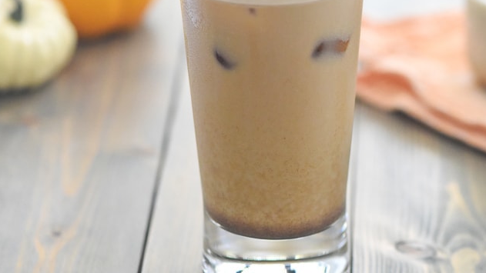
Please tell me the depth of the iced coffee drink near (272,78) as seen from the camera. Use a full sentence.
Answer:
From the lens, the iced coffee drink near (272,78) is about 57.1 cm away.
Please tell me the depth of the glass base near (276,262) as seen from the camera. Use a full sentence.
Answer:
From the lens, the glass base near (276,262) is about 60.2 cm away.
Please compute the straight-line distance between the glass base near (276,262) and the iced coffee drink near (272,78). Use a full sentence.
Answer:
Measured point to point, the glass base near (276,262) and the iced coffee drink near (272,78) are 7.8 cm apart.
